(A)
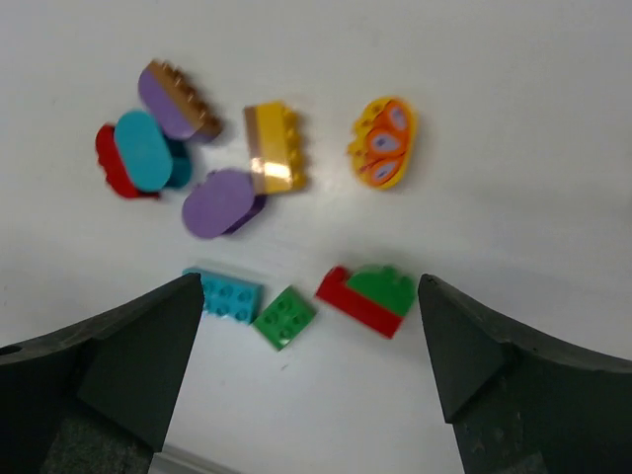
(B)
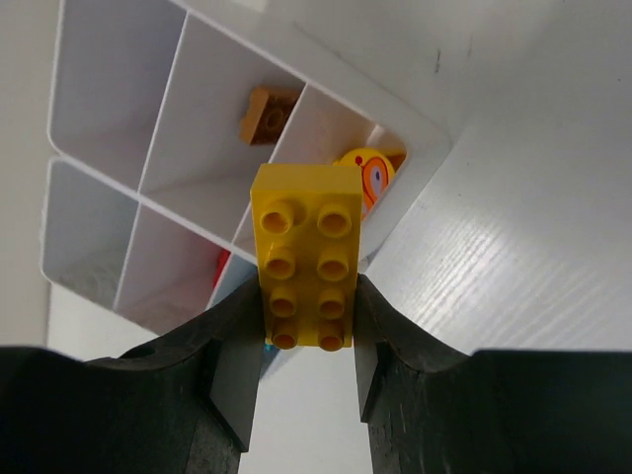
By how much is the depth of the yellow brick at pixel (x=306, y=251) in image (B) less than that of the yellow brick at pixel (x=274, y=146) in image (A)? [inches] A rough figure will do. 6 inches
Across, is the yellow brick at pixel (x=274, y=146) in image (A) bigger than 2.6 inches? no
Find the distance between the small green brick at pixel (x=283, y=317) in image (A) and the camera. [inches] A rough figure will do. 12 inches
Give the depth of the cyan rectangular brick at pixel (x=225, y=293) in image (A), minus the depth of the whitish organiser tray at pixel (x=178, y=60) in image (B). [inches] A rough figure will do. 6 inches
